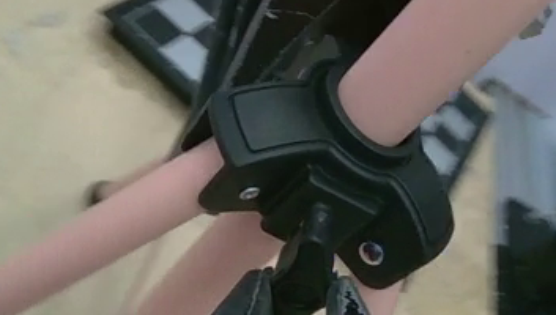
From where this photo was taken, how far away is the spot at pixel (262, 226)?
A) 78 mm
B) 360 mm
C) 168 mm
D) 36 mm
C) 168 mm
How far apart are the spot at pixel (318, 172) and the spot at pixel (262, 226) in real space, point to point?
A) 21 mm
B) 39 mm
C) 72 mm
A) 21 mm
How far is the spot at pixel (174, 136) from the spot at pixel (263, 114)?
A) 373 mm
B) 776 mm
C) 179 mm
A) 373 mm
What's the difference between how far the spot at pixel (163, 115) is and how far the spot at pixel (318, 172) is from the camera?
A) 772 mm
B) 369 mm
B) 369 mm
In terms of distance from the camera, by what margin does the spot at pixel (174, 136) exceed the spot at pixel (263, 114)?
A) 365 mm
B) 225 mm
A) 365 mm
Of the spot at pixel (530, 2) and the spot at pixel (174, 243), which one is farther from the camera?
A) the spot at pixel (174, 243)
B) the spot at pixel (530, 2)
A) the spot at pixel (174, 243)
